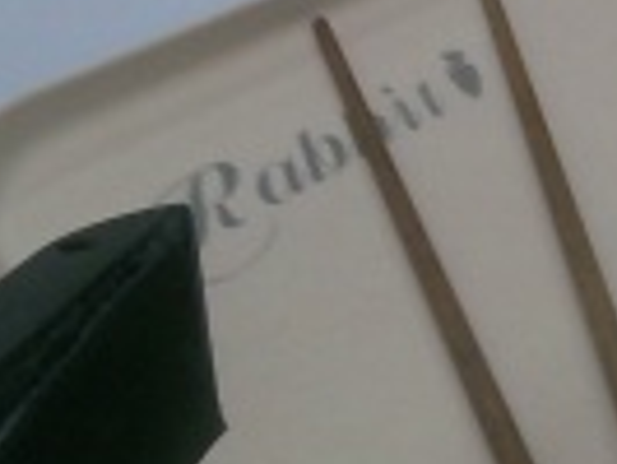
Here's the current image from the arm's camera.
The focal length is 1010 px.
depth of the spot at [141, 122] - 26.0 centimetres
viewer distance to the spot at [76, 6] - 29.6 centimetres
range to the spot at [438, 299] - 21.6 centimetres
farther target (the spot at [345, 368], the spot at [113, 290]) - the spot at [345, 368]
